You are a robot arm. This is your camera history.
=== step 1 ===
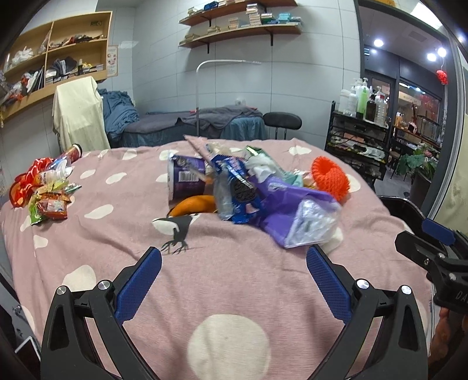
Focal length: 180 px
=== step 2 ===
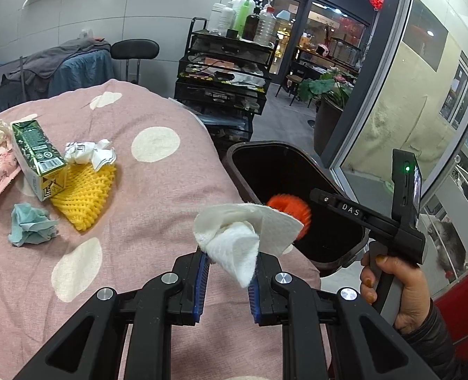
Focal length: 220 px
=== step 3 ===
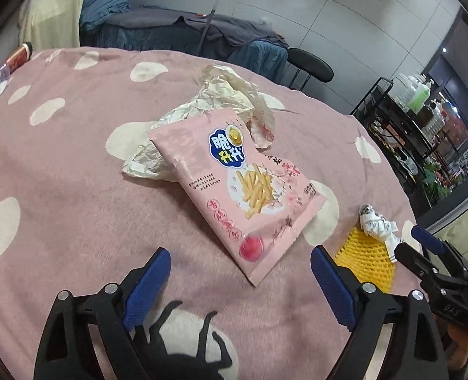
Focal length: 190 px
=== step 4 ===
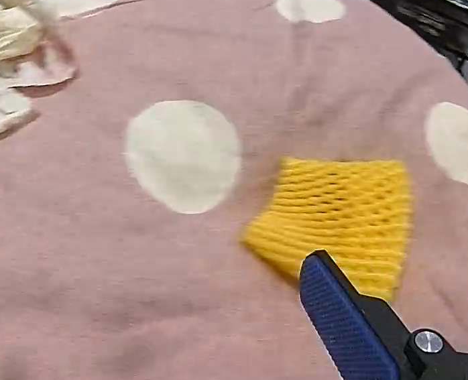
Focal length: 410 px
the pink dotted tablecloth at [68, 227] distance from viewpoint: 18.6 cm
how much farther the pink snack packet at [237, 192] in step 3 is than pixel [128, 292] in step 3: 7.2 cm
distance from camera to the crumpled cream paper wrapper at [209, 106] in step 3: 19.0 cm
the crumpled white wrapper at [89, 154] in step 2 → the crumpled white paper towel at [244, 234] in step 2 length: 23.2 cm
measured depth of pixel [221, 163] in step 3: 14.6 cm
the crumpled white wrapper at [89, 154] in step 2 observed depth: 22.0 cm
